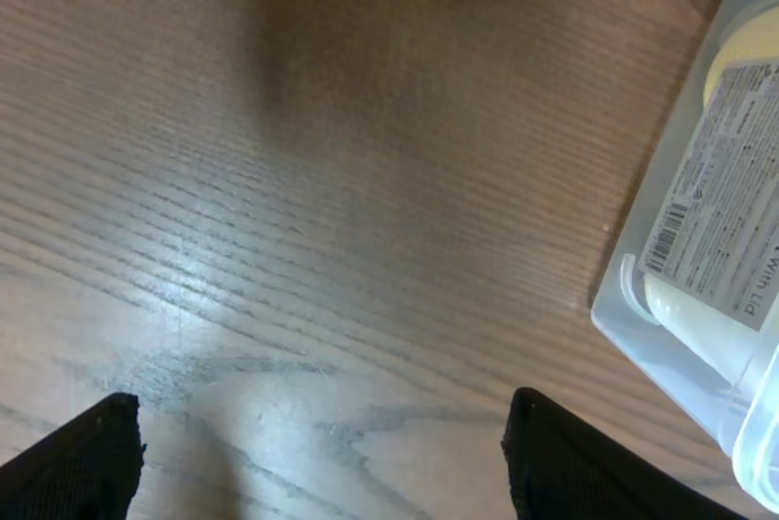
### From fingertips to the container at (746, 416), what's the distance? Round it.
It's 13 centimetres.

